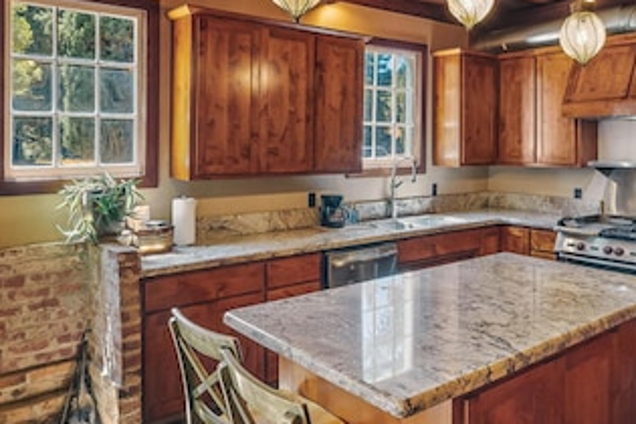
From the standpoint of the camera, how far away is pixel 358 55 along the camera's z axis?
13.7ft

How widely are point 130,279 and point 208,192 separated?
43.5 inches

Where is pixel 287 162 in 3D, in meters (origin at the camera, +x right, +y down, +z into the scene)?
(-0.19, -0.35, 3.93)

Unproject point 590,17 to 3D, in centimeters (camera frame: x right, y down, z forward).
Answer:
(123, -88, 242)

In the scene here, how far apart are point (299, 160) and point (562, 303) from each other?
88.1 inches

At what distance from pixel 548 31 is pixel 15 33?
3.82 meters

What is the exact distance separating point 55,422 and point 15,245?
38.6 inches

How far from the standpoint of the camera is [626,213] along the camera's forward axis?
14.8 feet

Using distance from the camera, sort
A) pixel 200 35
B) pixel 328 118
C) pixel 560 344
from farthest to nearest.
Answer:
pixel 328 118, pixel 200 35, pixel 560 344

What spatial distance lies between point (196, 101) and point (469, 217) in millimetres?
2536

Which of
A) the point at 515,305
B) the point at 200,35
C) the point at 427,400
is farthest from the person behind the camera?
the point at 200,35

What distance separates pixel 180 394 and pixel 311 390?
135cm

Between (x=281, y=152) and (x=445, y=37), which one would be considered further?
(x=445, y=37)

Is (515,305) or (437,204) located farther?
(437,204)

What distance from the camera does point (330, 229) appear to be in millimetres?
4278

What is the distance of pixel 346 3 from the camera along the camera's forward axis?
4.45m

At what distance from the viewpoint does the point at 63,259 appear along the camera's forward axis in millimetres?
3335

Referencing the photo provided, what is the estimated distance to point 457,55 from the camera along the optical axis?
192 inches

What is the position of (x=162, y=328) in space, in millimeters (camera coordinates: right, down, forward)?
(-776, 573, 3117)

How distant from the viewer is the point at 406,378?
1.52 metres

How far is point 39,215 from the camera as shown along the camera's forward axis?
132 inches

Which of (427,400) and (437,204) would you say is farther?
(437,204)

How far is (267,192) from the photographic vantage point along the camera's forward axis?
422cm
